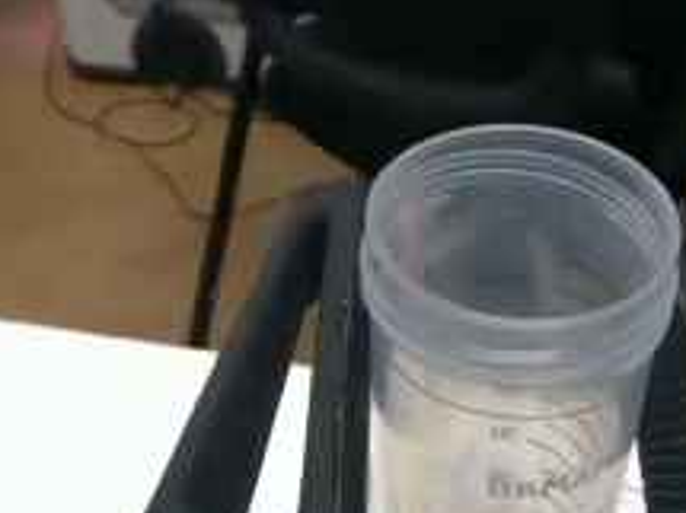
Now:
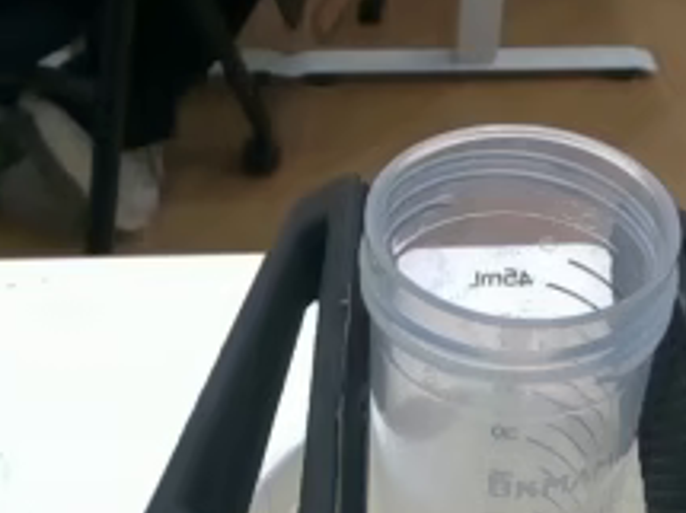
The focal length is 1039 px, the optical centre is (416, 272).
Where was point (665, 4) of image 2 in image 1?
out of view
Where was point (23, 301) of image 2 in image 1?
out of view
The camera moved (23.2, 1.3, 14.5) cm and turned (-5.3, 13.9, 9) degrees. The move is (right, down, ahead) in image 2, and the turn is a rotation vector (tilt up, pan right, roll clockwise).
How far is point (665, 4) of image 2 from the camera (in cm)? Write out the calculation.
Match in image 1: out of view, so can't triangulate
Estimated depth ≈ 186.4 cm
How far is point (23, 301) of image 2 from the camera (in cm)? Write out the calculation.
Match in image 1: out of view, so can't triangulate
Estimated depth ≈ 29.7 cm
